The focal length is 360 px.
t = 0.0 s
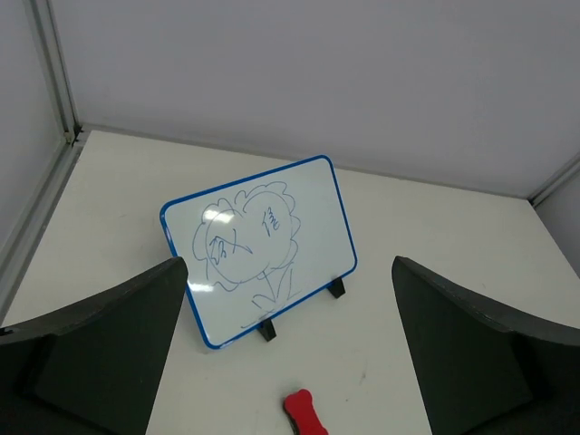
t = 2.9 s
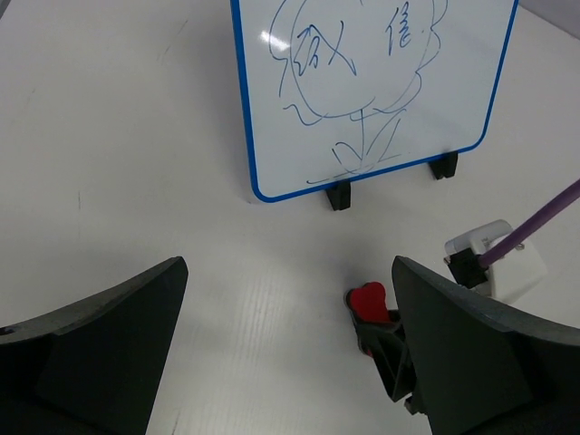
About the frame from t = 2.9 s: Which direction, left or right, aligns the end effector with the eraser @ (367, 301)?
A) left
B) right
B
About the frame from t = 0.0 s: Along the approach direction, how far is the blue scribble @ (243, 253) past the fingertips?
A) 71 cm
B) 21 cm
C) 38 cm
B
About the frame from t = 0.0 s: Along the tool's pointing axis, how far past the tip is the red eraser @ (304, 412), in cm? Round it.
2 cm
